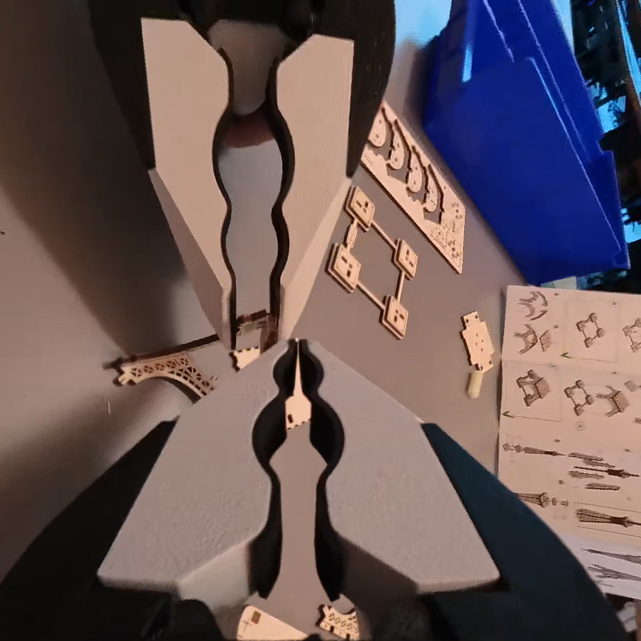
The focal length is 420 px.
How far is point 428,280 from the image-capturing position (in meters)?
0.378

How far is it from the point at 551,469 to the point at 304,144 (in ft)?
1.171

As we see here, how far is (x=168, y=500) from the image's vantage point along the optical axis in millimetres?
71

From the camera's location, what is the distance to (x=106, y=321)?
0.551 ft

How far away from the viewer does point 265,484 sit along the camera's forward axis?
0.249 ft

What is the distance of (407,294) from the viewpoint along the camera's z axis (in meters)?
0.348

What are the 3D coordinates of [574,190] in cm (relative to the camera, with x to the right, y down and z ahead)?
(24.8, -12.3, 45.6)

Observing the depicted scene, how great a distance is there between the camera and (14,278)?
149mm

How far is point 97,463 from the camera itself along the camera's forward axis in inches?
5.83

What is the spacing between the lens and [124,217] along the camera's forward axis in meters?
0.189

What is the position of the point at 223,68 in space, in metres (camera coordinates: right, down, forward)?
(-0.031, -0.076, 0.141)

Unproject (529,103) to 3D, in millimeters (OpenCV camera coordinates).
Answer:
(176, -180, 404)

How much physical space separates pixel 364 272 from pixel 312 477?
152mm

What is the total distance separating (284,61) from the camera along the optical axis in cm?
14.6
